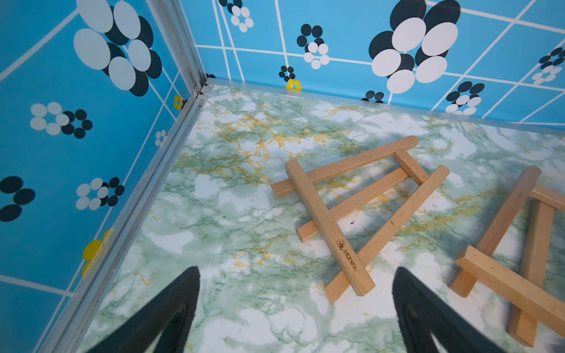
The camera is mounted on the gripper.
closest to lens, pixel 178,119 or pixel 413,304:
Pixel 413,304
deeper of pixel 430,16 and pixel 240,341:
Pixel 430,16
range pixel 413,304 to pixel 241,330:
24.4 cm
pixel 384,289 depth estimate:
27.3 cm
camera depth of pixel 64,45:
23.3 cm
pixel 241,330 range from camera:
24.5 cm
